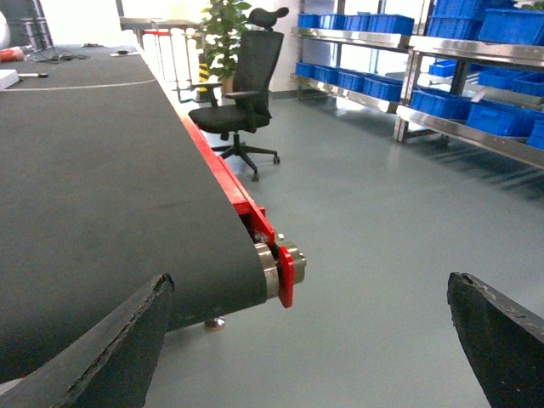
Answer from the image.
**Estimate the distance from the camera to pixel (150,341). [metres] No need to be exact.**
about 0.09 meters

**How far back from the lens is pixel (123,116), in metres? No need to be exact.**
about 1.05 meters

**Let me know whether pixel (409,99) is farther from the camera than 2 meters.**
yes

**How far does pixel (492,27) lie from the point of view of this shot, in metres? No need to be exact.**
about 2.13 meters

**Find the distance between pixel (476,308) and the camera. [metres] No need to be exact.**
about 0.09 meters

**I'm checking: pixel (211,230) further than 0.3 meters from the camera?**
yes

